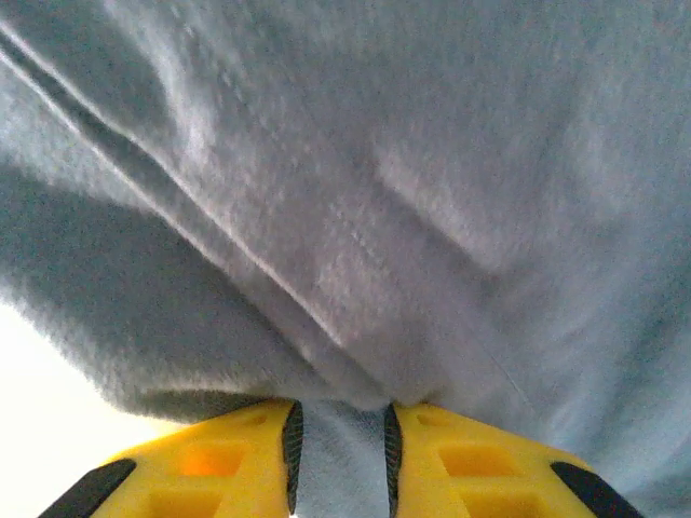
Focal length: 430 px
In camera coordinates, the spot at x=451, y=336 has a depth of 8.4 centimeters.
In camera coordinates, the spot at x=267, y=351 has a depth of 7.7 centimeters.
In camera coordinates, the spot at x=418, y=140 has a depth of 6.9 centimeters.
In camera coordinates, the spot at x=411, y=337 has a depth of 8.1 centimeters.
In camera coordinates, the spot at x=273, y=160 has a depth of 6.5 centimeters.
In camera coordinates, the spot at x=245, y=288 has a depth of 7.3 centimeters.
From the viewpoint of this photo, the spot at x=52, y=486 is 8.4 centimeters away.
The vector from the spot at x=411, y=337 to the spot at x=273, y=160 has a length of 4.1 centimeters.
